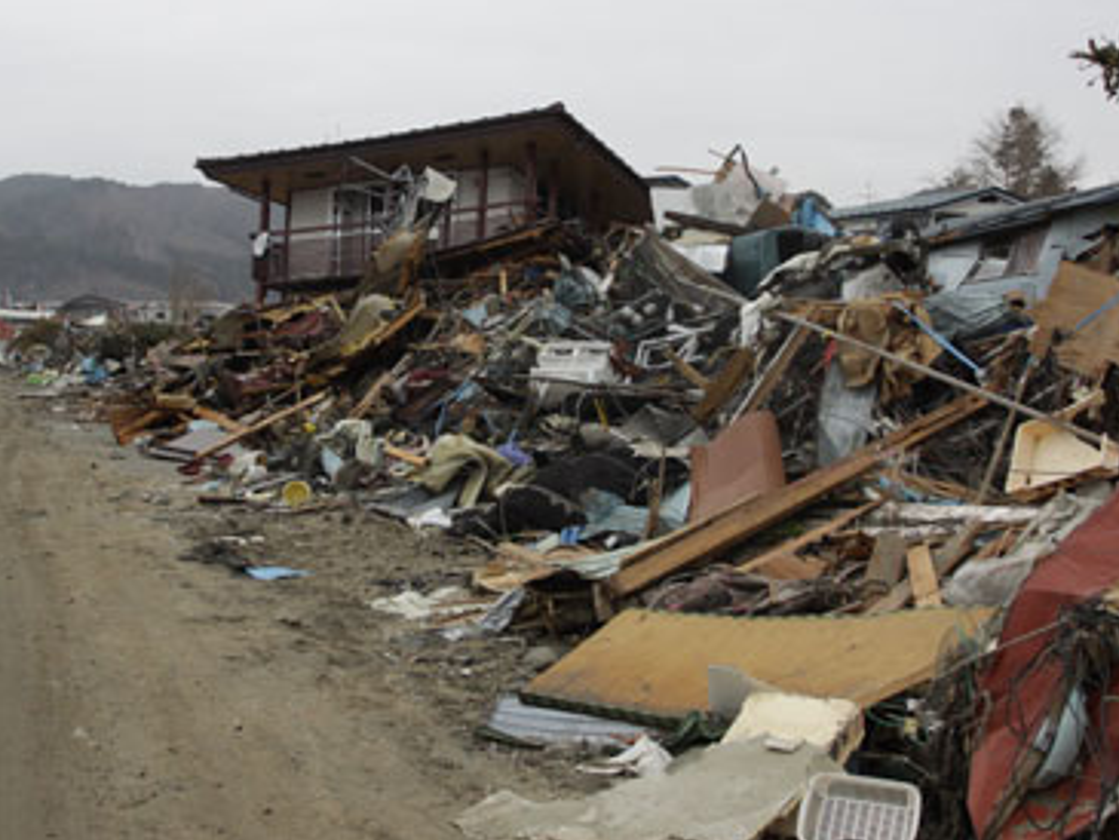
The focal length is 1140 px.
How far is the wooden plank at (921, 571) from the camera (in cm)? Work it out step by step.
Edges: (917, 544), (930, 607)
Actual size ≈ 34.6 cm
Apparent size = √((930 - 917)² + (607 - 544)²) = 64 px
Depth = focal length × actual size / apparent size = 1140 × 34.6 / 64 = 616.3 cm
